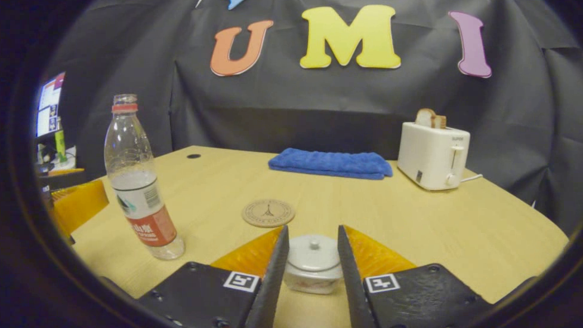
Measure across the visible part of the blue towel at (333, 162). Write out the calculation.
Real span ≈ 36.8 cm
Edge pixels: (272, 158), (391, 167)
Span in the image = sqrt((391 - 272)^2 + (167 - 158)^2) = 119 px
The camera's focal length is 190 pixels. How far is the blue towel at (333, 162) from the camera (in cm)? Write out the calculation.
Depth = focal length * real span / span in the image = 190 * 36.8 / 119 = 58.8 cm
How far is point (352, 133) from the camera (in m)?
0.661
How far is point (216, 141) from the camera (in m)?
0.781
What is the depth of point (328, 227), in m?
0.283
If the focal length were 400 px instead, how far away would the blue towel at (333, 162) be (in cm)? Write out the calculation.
Depth = focal length * real span / span in the image = 400 * 36.8 / 119 = 123.7 cm
